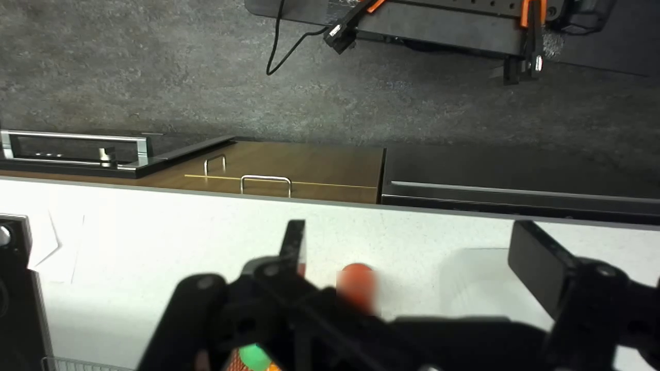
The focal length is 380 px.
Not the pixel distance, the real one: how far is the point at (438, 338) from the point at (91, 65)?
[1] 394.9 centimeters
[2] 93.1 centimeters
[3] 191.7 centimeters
[3] 191.7 centimeters

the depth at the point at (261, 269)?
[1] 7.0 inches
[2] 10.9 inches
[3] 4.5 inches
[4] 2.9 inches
[3] 4.5 inches

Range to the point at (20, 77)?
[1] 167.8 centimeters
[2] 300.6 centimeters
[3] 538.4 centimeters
[1] 167.8 centimeters

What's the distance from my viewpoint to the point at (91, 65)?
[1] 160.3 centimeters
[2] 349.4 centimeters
[1] 160.3 centimeters

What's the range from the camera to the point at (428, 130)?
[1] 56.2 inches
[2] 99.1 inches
[1] 56.2 inches

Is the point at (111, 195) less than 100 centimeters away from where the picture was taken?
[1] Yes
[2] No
[1] Yes

